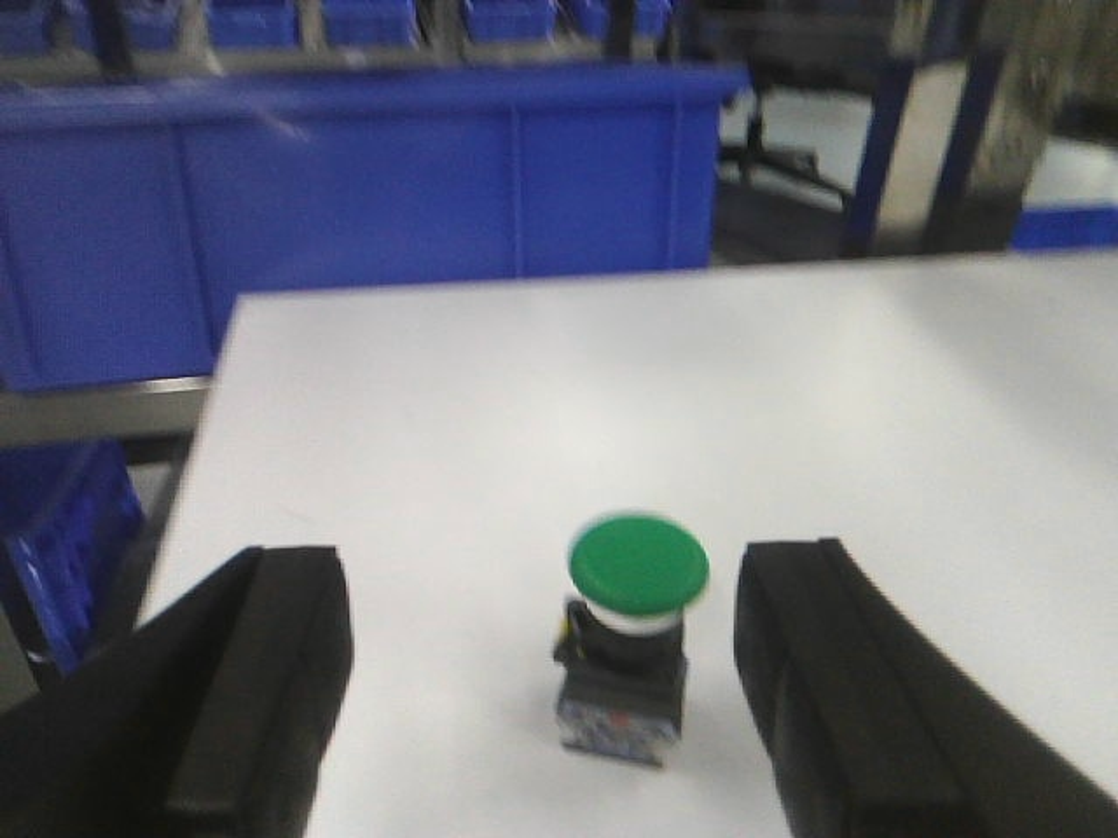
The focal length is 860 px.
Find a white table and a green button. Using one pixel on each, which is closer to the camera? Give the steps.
White table: pixel (526, 386), depth ≈ 43.2 cm
Green button: pixel (638, 566), depth ≈ 21.9 cm
Depths: 21.9 < 43.2
Answer: green button
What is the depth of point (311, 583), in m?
0.101
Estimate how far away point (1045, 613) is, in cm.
30.0
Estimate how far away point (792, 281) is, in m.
0.545
